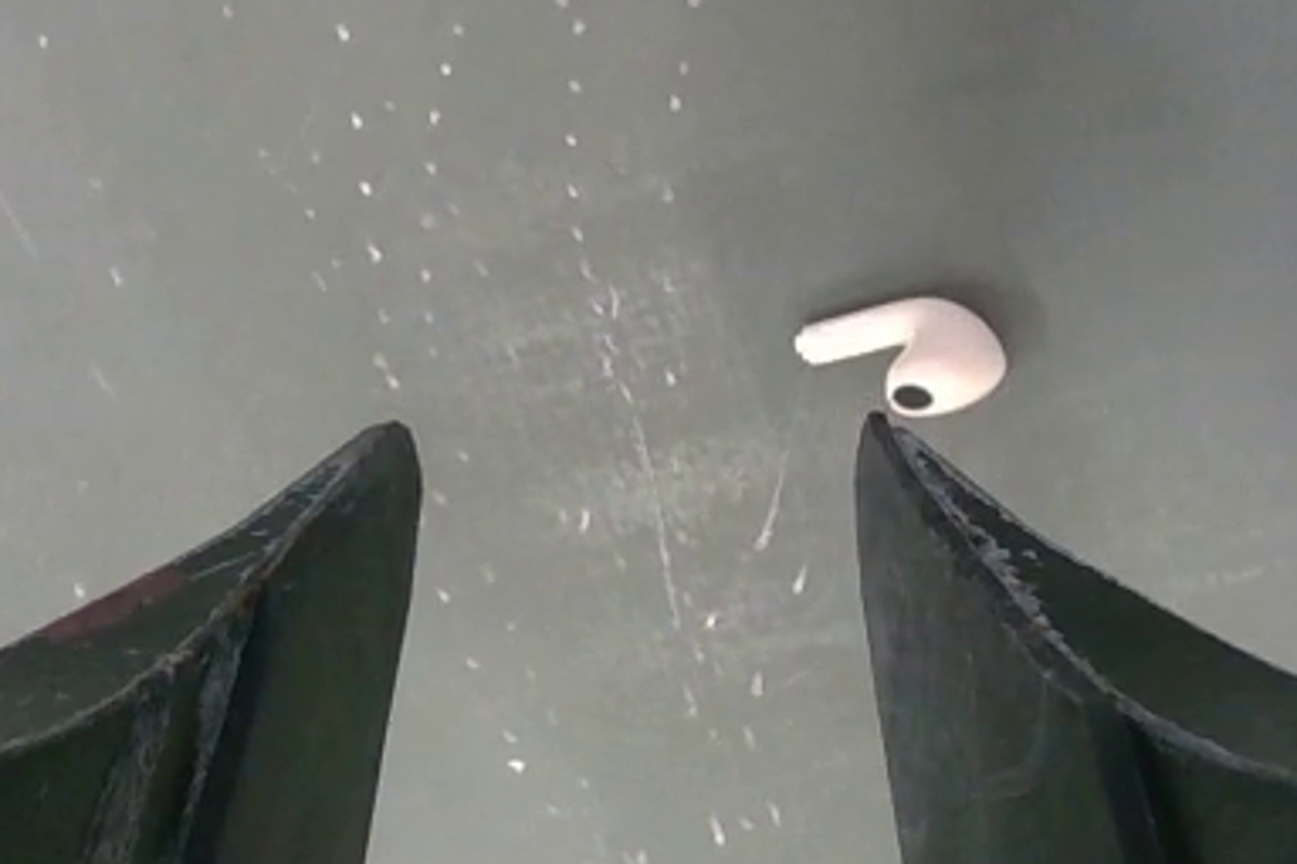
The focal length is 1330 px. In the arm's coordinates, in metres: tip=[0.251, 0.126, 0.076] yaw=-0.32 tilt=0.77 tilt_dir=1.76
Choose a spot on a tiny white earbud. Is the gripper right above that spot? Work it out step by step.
Tiny white earbud: pixel (953, 364)
Going straight down, the gripper lands at: (813, 326)
Error right in the image: about 0.023 m
Error up in the image: about -0.001 m
Image right, in the arm's axes = (cos(yaw), sin(yaw)) = (cos(-0.32), sin(-0.32)) = (0.949, -0.315)
Image up, in the arm's axes = (-sin(yaw), cos(yaw)) = (0.315, 0.949)
Move = error right * image right + error up * image up = 0.023 * (0.949, -0.315) + (-0.001) * (0.315, 0.949) = (0.022, -0.008) m
Target = tip + move = (0.251, 0.126) + (0.022, -0.008) = (0.273, 0.118) m
Distance to move = sqrt(0.022^2 + (-0.008)^2) = 0.023 m
Lined up (within 0.02 m)? 0.023 >= 0.02, so no
